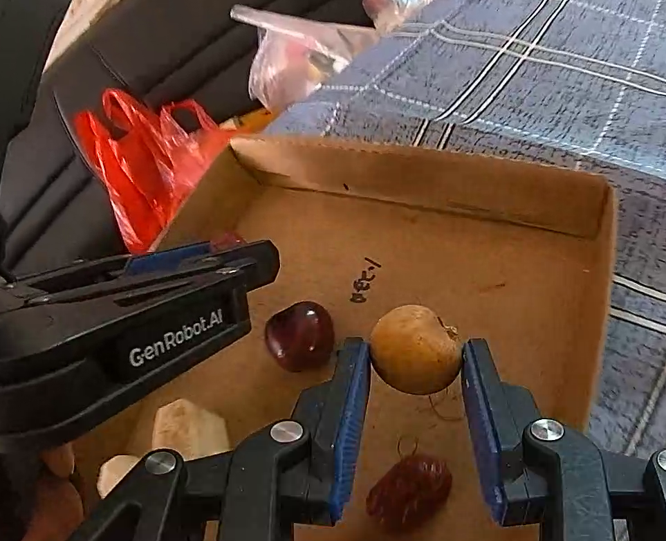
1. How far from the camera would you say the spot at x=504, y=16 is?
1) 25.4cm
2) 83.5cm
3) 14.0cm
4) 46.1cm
1
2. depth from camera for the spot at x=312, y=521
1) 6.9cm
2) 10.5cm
1
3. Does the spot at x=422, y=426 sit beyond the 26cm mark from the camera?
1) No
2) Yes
1
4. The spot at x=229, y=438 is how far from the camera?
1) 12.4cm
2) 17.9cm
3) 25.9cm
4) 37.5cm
2
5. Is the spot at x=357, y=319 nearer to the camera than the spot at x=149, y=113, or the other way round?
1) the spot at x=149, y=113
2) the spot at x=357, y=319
2
